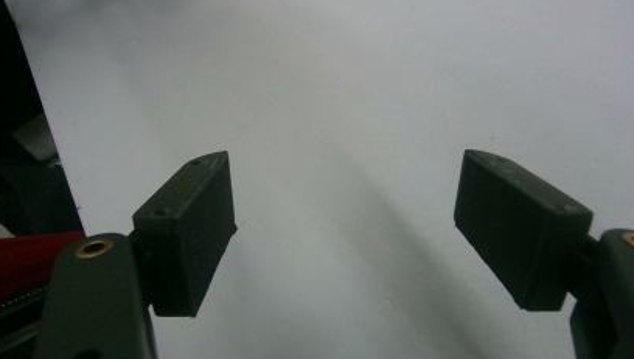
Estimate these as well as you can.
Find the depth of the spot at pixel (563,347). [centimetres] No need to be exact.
11 cm

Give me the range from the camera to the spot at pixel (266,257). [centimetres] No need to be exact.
15 cm

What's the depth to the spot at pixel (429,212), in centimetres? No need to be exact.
15 cm

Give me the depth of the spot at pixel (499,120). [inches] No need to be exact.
6 in

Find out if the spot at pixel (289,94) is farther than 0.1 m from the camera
yep

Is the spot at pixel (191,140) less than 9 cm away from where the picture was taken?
nope

